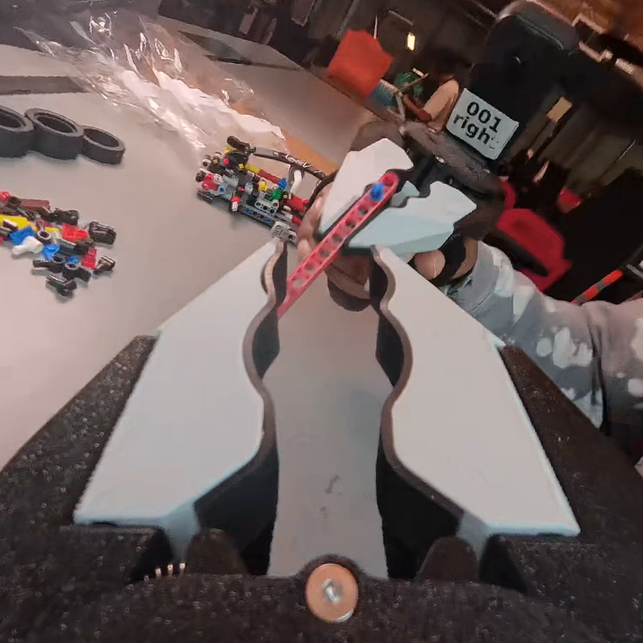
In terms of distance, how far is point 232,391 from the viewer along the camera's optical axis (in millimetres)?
84

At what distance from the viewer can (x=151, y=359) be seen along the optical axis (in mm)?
91

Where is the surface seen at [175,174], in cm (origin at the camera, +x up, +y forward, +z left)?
(15.4, 47.1, 14.9)

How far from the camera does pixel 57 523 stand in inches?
2.55

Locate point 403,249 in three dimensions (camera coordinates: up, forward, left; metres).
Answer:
(0.034, 0.206, -0.038)

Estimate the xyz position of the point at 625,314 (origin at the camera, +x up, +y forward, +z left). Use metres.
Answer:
(0.009, 0.395, -0.264)

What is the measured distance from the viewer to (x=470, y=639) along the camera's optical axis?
0.050m

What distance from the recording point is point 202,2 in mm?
3696

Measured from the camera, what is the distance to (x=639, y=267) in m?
0.715

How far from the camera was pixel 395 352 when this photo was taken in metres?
0.100

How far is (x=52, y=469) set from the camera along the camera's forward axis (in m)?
0.071

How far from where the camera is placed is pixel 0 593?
58mm
